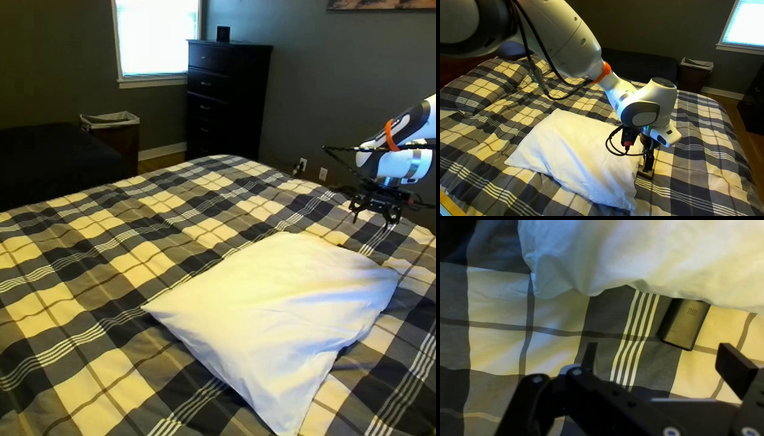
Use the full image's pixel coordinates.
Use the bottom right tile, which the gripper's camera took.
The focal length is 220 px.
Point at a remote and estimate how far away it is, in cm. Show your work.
Pixel: (685, 325)
Opposite edges: (665, 314), (700, 328)
Span in the image = √((700 - 665)² + (328 - 314)²) = 38 px
Real span ≈ 5.3 cm
Distance = focal length · real span / span in the image = 220 · 5.3 / 38 = 30.7 cm
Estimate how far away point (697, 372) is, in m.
0.34
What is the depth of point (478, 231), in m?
0.26
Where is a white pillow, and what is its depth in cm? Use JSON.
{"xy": [661, 259], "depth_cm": 21.4}
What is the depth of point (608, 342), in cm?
32.0
